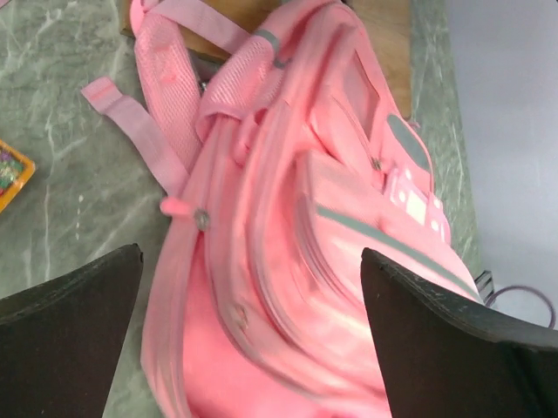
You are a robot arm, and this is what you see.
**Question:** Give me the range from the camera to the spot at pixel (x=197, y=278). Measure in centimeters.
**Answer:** 27.7

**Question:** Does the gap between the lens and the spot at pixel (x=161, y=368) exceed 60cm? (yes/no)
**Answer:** No

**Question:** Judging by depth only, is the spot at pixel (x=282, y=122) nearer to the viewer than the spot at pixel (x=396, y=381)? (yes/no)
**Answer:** No

